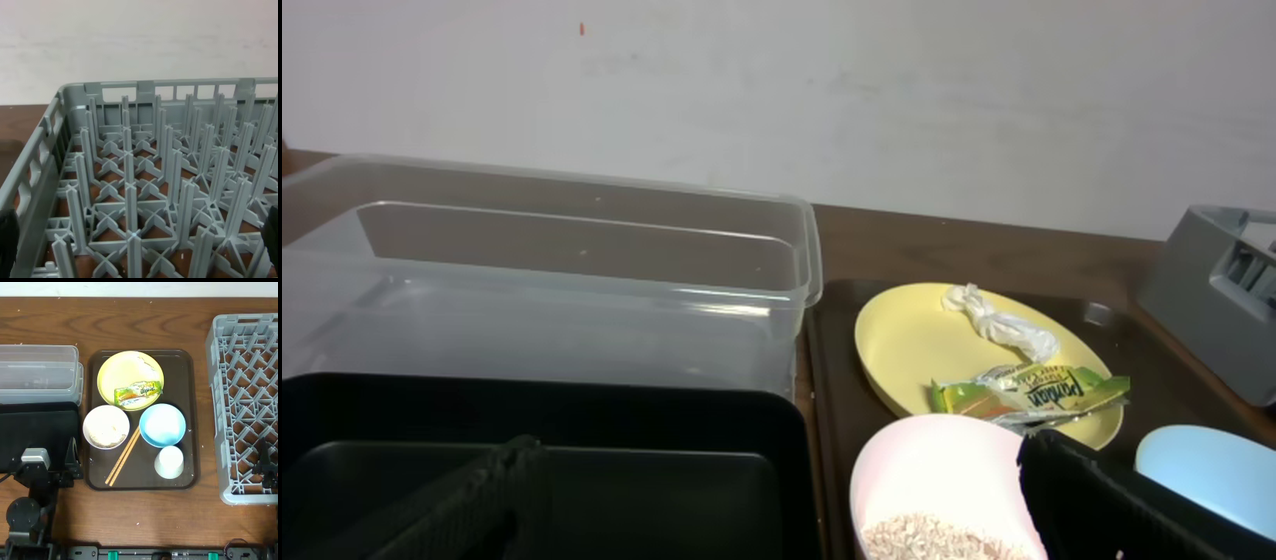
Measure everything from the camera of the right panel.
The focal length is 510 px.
Measure the sideways offset of the crumpled white scrap located at (995,324) from the jaws.
A: left: 17.1cm
B: right: 17.1cm
B
how far ahead of the gripper tips is the crumpled white scrap located at (995,324) along its axis
A: 17.2cm
B: 27.9cm
B
